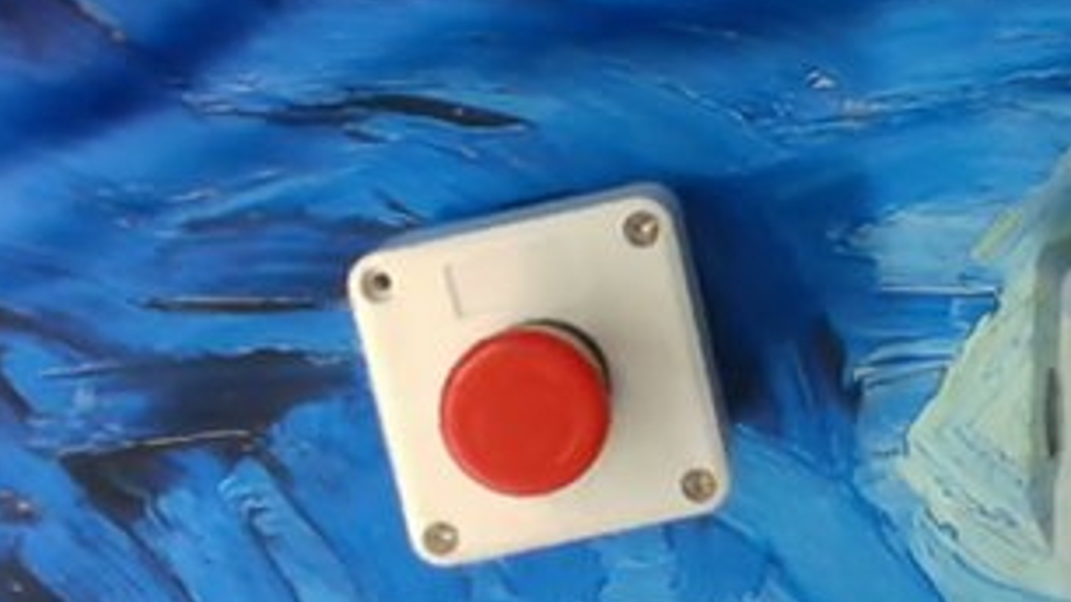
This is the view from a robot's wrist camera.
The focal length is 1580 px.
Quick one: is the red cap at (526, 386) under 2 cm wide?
no
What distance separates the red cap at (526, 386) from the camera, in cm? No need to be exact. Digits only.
32
